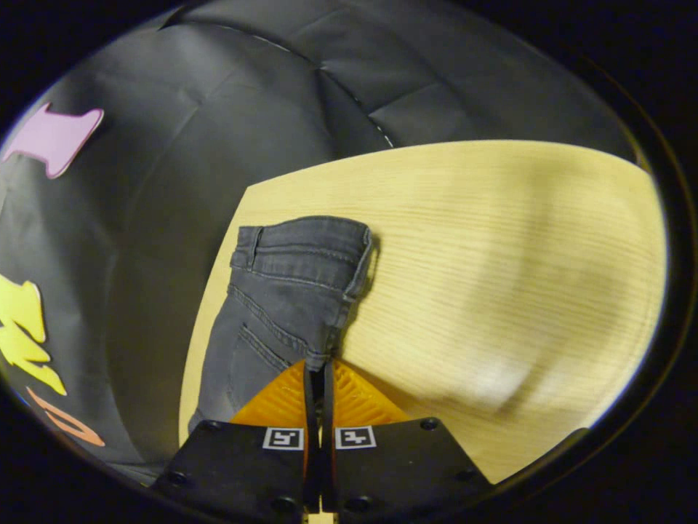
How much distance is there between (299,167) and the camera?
486mm

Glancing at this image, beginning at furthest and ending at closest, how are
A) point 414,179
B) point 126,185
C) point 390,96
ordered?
point 390,96 > point 126,185 > point 414,179

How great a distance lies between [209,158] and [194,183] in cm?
6.8

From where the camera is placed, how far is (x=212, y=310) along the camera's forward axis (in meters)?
0.35

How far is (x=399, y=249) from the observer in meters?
0.15

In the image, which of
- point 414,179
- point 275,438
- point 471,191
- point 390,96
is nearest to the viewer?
point 275,438

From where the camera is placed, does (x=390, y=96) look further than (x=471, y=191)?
Yes

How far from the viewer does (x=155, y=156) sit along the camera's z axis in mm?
281

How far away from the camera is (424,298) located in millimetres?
125

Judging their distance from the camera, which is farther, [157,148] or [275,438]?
[157,148]

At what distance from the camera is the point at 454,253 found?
12.2 centimetres

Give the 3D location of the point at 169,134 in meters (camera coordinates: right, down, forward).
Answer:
(-0.336, -0.292, 0.287)

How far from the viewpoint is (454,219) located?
0.13 metres

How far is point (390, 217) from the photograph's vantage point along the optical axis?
0.16 meters

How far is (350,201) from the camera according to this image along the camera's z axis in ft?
0.65

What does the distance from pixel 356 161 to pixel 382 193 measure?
0.07 meters

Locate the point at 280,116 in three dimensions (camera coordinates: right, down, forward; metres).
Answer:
(-0.137, -0.368, 0.407)

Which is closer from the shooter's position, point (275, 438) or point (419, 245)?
point (275, 438)

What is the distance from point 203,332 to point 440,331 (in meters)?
0.42

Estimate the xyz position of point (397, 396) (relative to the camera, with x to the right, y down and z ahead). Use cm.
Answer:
(3.1, 8.6, 11.2)

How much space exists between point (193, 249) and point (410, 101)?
2.308ft

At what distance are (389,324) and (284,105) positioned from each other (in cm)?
53.4

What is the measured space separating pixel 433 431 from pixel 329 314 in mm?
104
